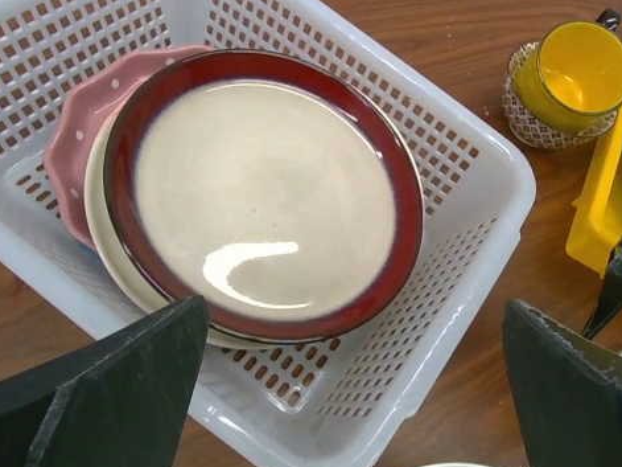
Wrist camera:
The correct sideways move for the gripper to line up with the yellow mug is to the right.
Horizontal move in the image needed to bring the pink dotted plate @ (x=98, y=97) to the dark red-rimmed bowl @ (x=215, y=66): right.
